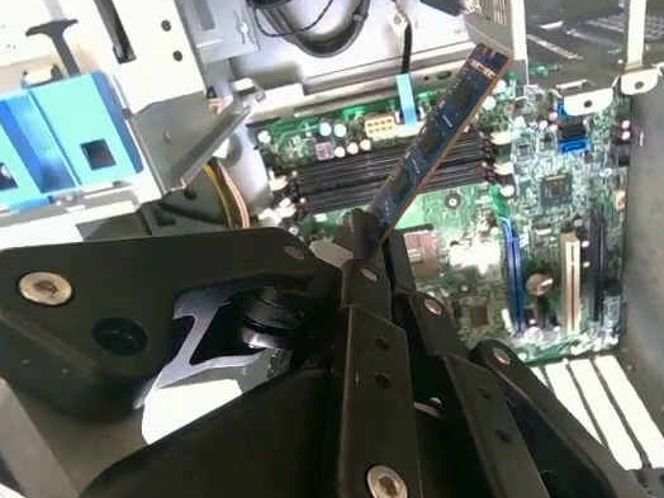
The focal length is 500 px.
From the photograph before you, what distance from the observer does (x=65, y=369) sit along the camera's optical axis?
64 mm

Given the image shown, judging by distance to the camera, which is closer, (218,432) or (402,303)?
(218,432)

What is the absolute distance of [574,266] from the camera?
36.0 cm

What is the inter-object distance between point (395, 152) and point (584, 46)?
0.133 m

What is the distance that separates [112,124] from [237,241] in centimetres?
11.2

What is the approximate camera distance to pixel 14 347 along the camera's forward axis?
0.064 metres

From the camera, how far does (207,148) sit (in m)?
0.249

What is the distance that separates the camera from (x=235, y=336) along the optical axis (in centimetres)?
10.6

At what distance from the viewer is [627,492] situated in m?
0.082

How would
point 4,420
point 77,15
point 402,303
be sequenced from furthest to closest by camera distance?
point 77,15 > point 402,303 > point 4,420

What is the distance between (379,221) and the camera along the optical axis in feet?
0.500

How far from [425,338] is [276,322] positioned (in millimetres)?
32

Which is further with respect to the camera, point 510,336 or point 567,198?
point 510,336

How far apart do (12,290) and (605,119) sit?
0.348m

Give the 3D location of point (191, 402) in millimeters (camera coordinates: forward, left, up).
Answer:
(269, 75, -82)

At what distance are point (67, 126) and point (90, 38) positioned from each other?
3.2 centimetres

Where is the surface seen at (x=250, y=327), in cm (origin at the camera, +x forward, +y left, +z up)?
(10.7, 1.7, -1.7)

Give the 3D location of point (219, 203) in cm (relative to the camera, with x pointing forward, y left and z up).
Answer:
(37.7, 8.3, 3.4)

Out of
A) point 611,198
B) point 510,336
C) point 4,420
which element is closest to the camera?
point 4,420

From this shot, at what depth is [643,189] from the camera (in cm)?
32.4

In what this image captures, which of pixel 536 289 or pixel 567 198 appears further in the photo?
pixel 536 289

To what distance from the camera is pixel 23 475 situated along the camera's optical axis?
2.54 inches

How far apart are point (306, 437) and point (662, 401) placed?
377 mm
